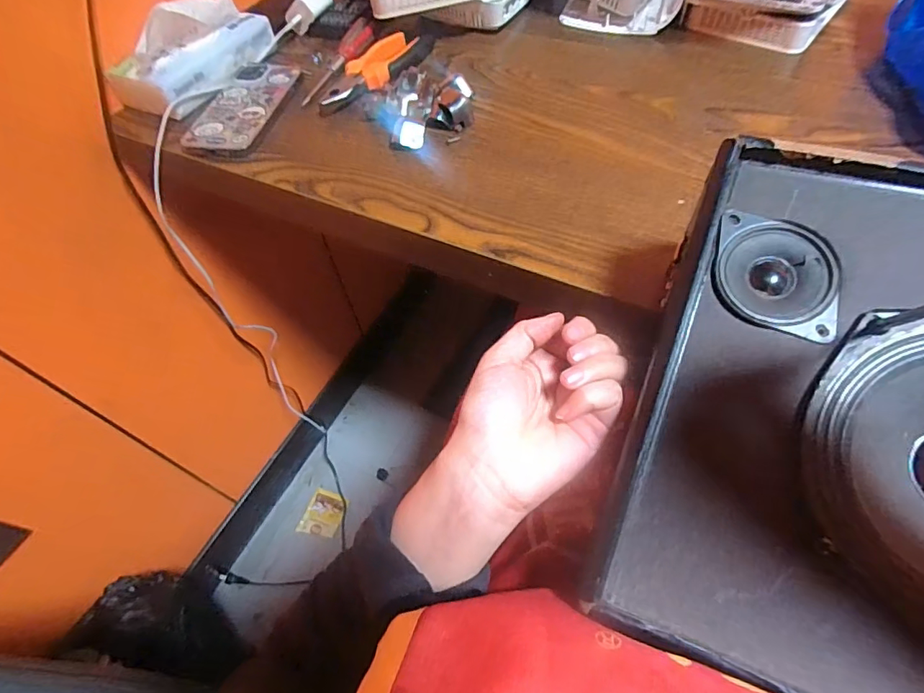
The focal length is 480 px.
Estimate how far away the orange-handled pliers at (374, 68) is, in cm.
48.3
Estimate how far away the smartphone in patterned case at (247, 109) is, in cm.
46.9
